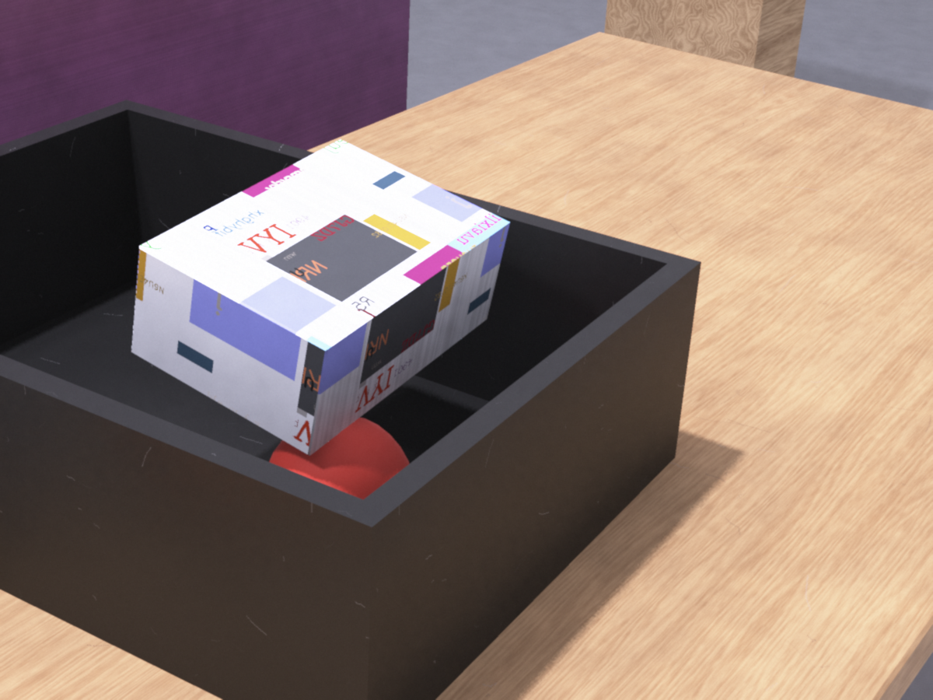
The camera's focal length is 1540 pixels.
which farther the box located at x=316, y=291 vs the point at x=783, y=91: point at x=783, y=91
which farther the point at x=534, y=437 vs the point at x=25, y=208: point at x=25, y=208
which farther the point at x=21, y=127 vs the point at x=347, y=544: point at x=21, y=127
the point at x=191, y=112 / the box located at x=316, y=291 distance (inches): 33.4
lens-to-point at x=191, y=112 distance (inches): 59.0
